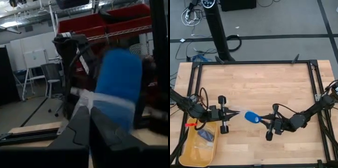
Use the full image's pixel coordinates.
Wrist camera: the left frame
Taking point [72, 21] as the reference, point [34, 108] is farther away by 1.7 metres.
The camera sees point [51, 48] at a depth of 4.6 metres.
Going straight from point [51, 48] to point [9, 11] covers 1.5 metres.
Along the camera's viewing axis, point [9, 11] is 4.3 metres out.
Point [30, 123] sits 2.8 metres from the camera.
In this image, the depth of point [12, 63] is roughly 4.7 metres.
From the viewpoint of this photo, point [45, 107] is 3.6 metres away.
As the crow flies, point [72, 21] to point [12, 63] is 3.4 metres.
